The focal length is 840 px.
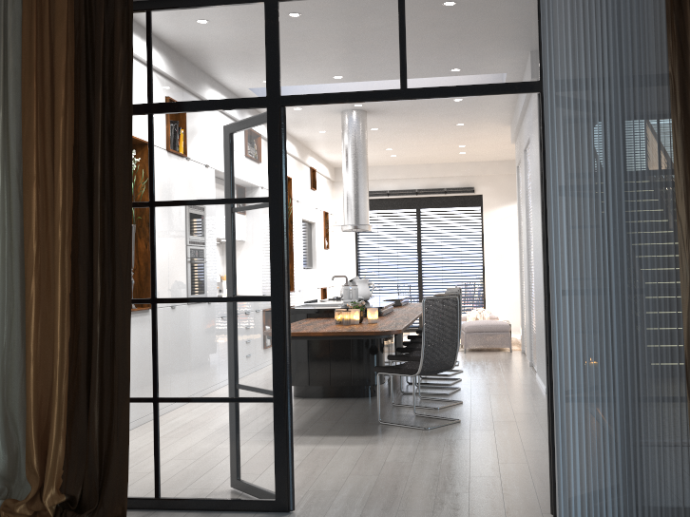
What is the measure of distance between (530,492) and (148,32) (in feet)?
10.6

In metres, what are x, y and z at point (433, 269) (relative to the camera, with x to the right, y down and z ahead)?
(1.80, 0.22, 17.11)

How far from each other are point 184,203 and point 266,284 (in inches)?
24.2

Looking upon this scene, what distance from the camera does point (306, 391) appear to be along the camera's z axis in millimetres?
8304

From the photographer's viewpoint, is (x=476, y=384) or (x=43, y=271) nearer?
(x=43, y=271)

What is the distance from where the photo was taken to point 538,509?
428 centimetres

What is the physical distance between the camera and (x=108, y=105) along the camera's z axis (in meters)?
4.19

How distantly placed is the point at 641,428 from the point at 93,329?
103 inches

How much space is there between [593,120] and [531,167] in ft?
18.0

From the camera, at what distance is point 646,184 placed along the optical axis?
3.83 metres

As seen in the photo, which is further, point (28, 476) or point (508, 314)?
point (508, 314)

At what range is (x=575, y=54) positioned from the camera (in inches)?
154

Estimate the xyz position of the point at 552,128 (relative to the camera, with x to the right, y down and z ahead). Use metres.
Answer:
(0.97, -0.61, 3.93)

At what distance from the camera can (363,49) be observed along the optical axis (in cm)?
431

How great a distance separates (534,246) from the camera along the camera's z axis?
920cm

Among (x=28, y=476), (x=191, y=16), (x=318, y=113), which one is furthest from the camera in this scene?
(x=318, y=113)

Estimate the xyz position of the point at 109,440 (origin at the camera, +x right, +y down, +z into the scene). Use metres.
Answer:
(-1.14, 0.88, 4.10)

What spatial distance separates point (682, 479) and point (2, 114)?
147 inches

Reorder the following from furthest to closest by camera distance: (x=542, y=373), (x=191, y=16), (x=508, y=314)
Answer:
1. (x=508, y=314)
2. (x=542, y=373)
3. (x=191, y=16)

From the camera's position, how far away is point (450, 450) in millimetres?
5717

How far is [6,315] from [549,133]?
283cm

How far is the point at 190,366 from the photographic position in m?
4.43

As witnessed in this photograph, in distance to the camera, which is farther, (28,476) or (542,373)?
(542,373)
